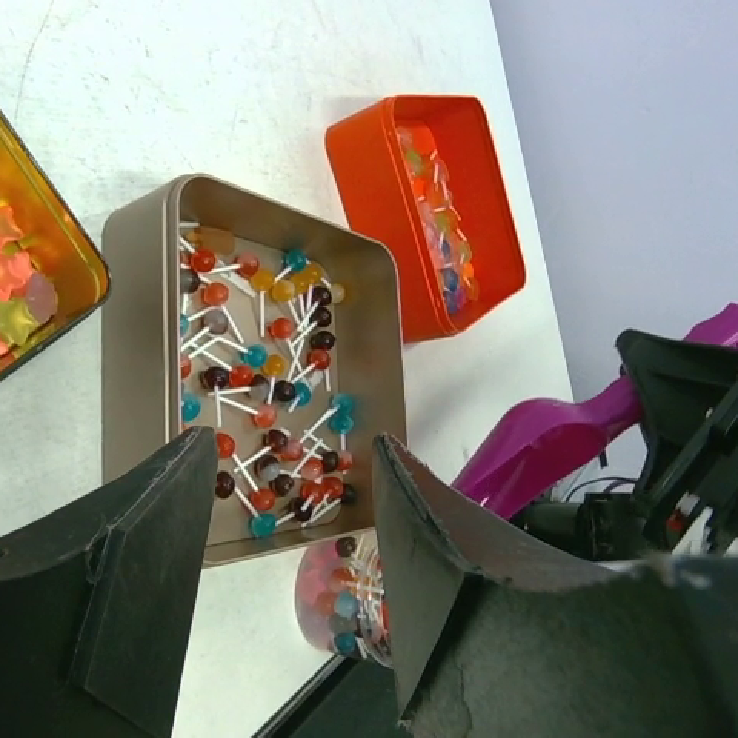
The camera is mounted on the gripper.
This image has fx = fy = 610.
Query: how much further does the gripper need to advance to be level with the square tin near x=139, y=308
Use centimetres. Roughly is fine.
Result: Approximately 12 cm.
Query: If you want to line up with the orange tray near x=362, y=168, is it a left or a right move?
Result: Easy: right.
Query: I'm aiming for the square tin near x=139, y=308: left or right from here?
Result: Left, as far as I can tell.
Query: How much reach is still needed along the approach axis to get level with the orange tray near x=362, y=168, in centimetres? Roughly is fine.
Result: Estimated 32 cm.
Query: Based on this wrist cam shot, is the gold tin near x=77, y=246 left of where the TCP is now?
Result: Yes
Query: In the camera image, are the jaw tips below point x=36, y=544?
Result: No.
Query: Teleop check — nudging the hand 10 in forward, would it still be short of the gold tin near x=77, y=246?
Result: No
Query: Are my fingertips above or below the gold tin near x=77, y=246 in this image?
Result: The fingertips appear below the gold tin near x=77, y=246 in the image.
